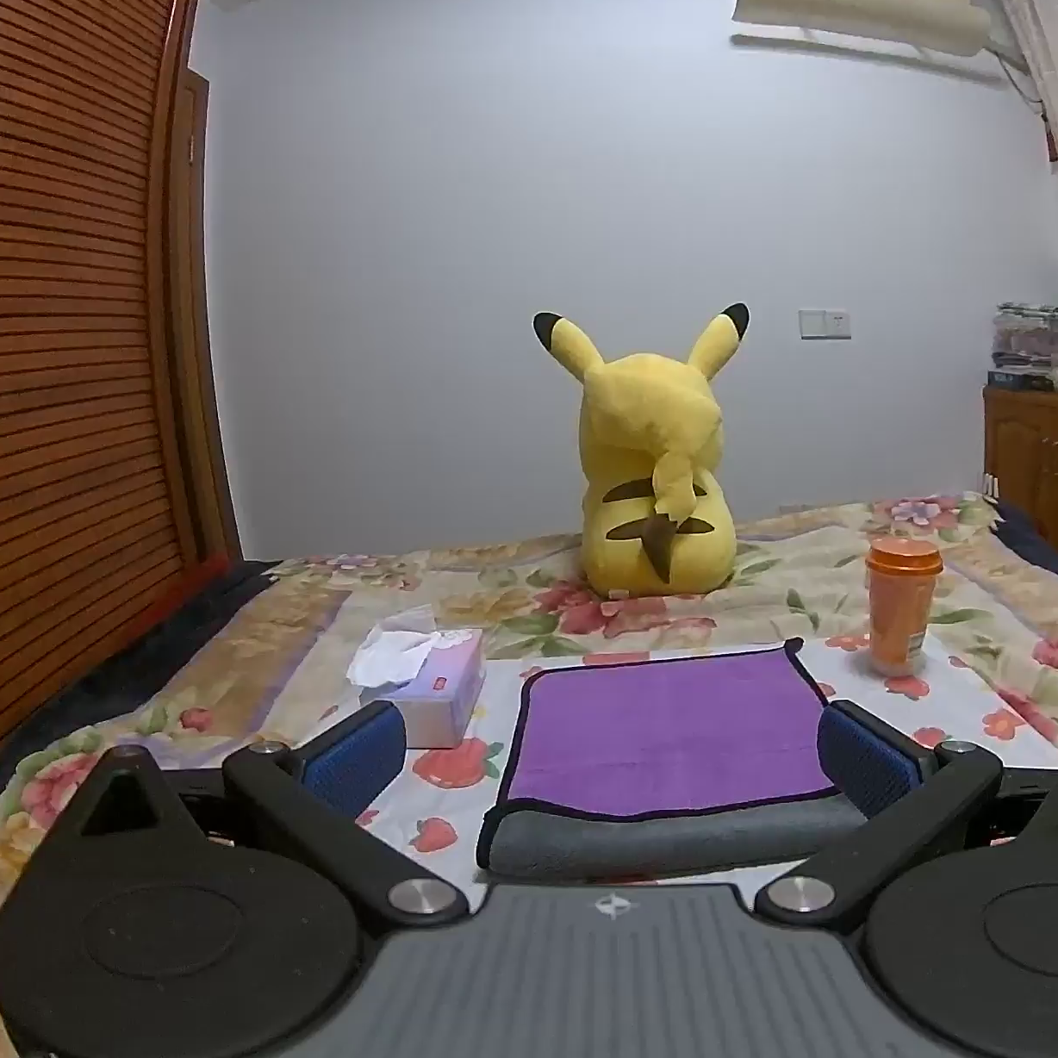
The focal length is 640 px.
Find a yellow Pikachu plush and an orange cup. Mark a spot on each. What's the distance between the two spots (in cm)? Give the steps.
Yellow Pikachu plush: at (655, 516), depth ~ 88.7 cm
Orange cup: at (904, 566), depth ~ 59.0 cm
Offset in the image plane ~ 24.1 cm
Depth offset = 88.7 - 59.0 = 29.7 cm
Total distance = sqrt(offset in the image plane**2 + depth offset**2) = sqrt(24.1**2 + 29.7**2) = 38.2 cm
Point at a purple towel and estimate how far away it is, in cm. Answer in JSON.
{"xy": [707, 734], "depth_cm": 55.2}
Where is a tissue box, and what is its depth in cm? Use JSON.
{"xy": [435, 702], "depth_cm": 54.3}
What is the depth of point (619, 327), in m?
1.816
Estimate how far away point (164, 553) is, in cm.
85.3
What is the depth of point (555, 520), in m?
1.971
